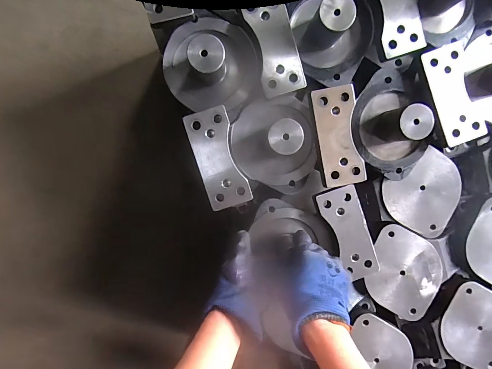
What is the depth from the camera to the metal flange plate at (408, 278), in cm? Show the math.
Opposite edges: (423, 237), (384, 308)
Actual span parallel to the image plane: about 13.7 cm
Span in the image = sqrt((423 - 384)^2 + (308 - 237)^2) = 81 px
Focal length: about 290 px
Depth = focal length * actual span / span in the image = 290 * 13.7 / 81 = 49.0 cm
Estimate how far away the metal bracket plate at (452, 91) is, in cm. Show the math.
Opposite edges: (443, 45), (476, 139)
Actual span parallel to the image plane: about 14.9 cm
Span in the image = sqrt((476 - 443)^2 + (139 - 45)^2) = 100 px
Depth = focal length * actual span / span in the image = 290 * 14.9 / 100 = 43.2 cm
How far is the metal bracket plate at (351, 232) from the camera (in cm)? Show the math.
Opposite edges: (333, 189), (363, 277)
Actual span parallel to the image plane: about 14.2 cm
Span in the image = sqrt((363 - 333)^2 + (277 - 189)^2) = 93 px
Depth = focal length * actual span / span in the image = 290 * 14.2 / 93 = 44.3 cm
